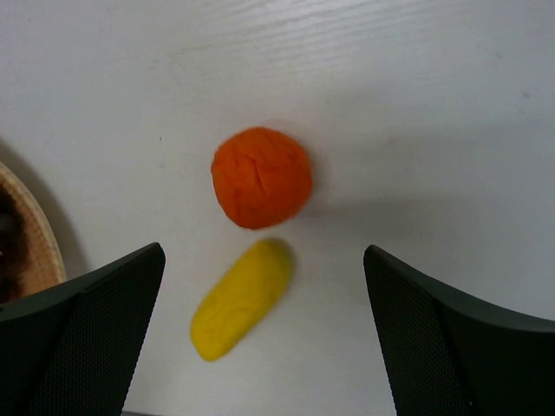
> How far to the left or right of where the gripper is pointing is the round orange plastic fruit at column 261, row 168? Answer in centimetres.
Left 0.3 centimetres.
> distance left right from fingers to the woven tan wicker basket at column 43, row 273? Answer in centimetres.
Left 22.7 centimetres.
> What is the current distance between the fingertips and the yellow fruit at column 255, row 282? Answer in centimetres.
11.1 centimetres.
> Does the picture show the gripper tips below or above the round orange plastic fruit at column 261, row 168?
Below.
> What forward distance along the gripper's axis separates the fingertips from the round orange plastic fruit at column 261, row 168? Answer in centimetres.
5.9 centimetres.
